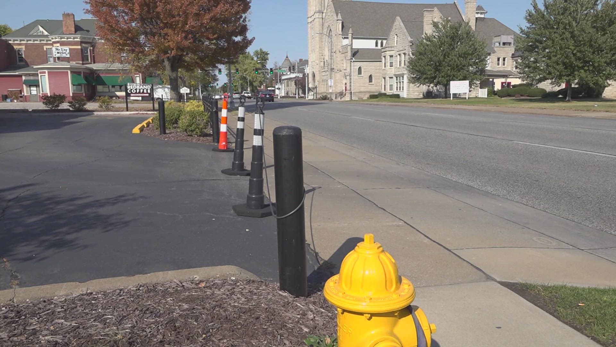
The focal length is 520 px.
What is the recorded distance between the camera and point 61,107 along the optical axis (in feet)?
112

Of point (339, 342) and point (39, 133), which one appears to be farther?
point (39, 133)

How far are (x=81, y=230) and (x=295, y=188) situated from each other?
2.94m

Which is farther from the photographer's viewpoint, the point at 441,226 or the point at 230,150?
the point at 230,150

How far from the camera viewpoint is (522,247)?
16.8 feet

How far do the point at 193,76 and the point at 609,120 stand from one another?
35673mm

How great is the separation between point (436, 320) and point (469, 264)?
1.24m

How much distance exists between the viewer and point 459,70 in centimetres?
5100

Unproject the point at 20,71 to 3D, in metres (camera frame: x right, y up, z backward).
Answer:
(-30.22, 10.66, -54.16)

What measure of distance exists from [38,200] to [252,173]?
2818 mm

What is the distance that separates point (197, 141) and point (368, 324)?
11.5 m

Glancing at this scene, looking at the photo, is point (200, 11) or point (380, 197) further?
point (200, 11)

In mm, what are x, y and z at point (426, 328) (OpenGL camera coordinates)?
(574, -748, -2500)

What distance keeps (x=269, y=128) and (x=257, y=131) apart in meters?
13.6

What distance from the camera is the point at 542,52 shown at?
38062 millimetres

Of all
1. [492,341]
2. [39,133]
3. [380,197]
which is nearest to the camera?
[492,341]

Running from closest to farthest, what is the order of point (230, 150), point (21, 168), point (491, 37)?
point (21, 168) < point (230, 150) < point (491, 37)

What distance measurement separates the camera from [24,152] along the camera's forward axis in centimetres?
1082

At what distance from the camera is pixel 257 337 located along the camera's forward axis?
2992 mm

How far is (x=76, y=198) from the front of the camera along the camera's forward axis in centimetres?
665

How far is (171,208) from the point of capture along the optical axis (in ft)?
20.7

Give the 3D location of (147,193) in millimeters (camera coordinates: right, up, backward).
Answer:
(-2198, -270, -7062)

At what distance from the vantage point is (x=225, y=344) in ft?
9.53
